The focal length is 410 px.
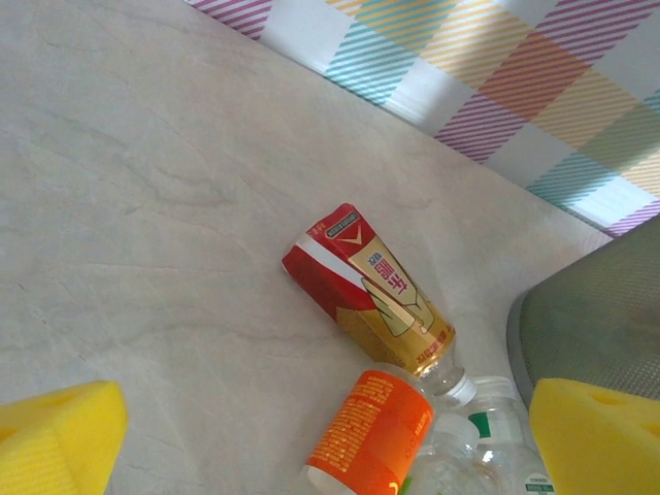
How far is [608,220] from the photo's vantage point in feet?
2.120

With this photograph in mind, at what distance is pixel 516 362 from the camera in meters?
0.403

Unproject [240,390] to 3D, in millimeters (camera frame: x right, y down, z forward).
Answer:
(-58, 99, 282)

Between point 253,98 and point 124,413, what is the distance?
15.38 inches

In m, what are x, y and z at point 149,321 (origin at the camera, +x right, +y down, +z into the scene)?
(-0.120, 0.050, 0.277)

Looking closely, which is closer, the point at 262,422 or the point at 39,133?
the point at 262,422

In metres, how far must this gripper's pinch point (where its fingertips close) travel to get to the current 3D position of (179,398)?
0.204

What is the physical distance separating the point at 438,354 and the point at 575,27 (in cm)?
38.7

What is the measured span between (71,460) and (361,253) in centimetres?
24.3

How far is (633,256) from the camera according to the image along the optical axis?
0.323 meters

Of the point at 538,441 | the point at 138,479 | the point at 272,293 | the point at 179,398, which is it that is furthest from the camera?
the point at 272,293

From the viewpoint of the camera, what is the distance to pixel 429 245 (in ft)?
1.446

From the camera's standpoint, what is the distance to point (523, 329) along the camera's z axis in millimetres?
407

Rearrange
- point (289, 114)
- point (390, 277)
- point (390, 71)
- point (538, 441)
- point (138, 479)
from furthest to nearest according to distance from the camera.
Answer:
point (390, 71)
point (289, 114)
point (390, 277)
point (138, 479)
point (538, 441)

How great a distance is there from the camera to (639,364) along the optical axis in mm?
296

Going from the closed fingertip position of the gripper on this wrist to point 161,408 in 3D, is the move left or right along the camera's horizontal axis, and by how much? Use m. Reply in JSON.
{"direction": "left", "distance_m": 0.104}

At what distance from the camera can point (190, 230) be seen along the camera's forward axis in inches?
12.73

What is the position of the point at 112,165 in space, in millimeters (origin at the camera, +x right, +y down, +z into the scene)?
(-168, -66, 320)

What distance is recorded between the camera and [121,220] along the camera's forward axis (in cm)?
30.2

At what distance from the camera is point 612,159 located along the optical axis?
0.554 meters

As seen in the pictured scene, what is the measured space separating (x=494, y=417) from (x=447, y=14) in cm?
40.4

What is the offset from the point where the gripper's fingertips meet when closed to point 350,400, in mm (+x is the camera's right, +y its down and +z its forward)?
(17, 68, 181)

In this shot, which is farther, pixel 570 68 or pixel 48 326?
pixel 570 68

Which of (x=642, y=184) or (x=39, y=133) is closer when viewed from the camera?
(x=39, y=133)

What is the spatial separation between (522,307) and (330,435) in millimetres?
273

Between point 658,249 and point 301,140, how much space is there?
1.072 ft

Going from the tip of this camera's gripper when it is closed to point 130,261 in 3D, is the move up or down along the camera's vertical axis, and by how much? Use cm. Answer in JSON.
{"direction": "up", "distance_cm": 2.6}
